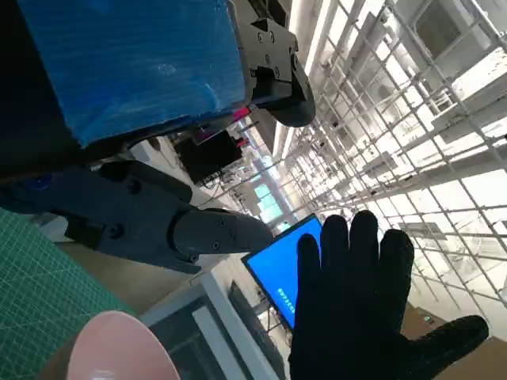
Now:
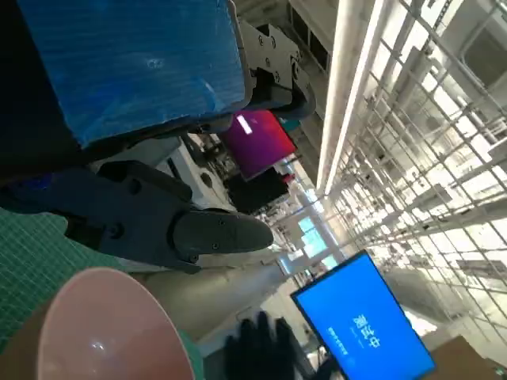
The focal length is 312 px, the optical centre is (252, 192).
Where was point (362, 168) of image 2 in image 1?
[317, 135]
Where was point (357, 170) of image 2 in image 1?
[312, 137]
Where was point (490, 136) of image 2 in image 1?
[434, 107]
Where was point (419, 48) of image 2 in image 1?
[375, 14]
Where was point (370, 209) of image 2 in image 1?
[323, 176]
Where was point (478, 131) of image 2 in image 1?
[423, 102]
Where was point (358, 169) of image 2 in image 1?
[313, 136]
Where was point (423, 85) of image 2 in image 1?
[377, 52]
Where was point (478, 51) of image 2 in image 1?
[429, 21]
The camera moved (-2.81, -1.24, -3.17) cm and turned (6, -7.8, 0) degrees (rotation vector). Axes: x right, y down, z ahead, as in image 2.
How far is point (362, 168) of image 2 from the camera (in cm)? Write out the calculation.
Same point in image 1: (317, 135)
Lens distortion: small
Corrected for the turn = (317, 135) rotated by (-6, 7.8, 0) degrees = (362, 167)
Shift in y = 167 - 168 = -1 px, too small to triangulate
Estimated depth ~ 544.8 cm
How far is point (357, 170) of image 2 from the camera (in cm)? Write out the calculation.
Same point in image 1: (312, 137)
Lens distortion: small
Corrected for the turn = (312, 137) rotated by (-6, 7.8, 0) degrees = (356, 169)
Shift in x = 356 - 357 = -1 px, too small to triangulate
Estimated depth ~ 550.0 cm
